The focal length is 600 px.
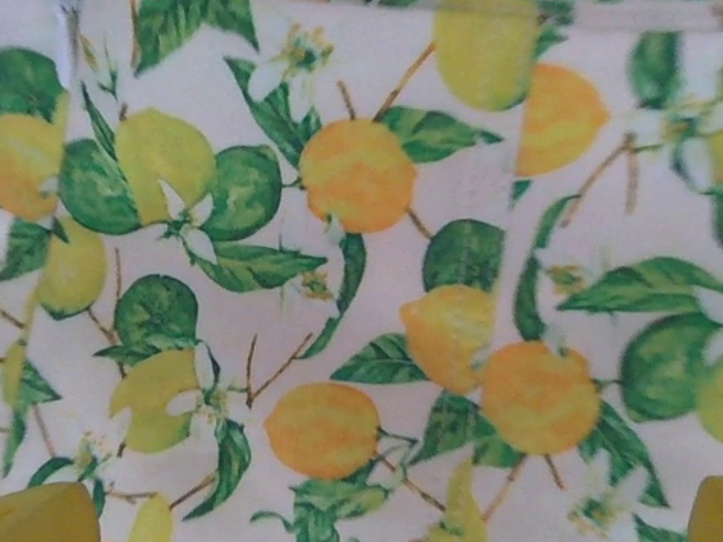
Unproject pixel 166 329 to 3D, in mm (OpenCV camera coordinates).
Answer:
(-44, 13, 137)

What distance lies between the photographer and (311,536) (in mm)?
133

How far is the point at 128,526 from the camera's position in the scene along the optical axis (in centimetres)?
14.2

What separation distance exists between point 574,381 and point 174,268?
8.9cm

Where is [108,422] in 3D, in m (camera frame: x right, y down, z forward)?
(-0.059, 0.036, 0.141)

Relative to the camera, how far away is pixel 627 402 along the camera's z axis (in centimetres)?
11.7

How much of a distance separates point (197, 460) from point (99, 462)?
0.081 feet

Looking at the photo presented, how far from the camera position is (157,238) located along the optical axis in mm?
133

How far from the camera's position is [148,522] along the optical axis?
0.141 m

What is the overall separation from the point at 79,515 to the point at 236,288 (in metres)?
0.054

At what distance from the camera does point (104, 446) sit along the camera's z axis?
0.141 m

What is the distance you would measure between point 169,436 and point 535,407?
0.082 m

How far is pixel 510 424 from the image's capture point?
12.2 centimetres

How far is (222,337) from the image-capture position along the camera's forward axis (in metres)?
0.134

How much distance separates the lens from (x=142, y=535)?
0.464ft

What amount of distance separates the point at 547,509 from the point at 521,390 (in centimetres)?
2.6

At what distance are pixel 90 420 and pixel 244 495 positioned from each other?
41 millimetres

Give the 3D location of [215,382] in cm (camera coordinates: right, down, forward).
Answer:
(-3.3, 2.5, 13.5)
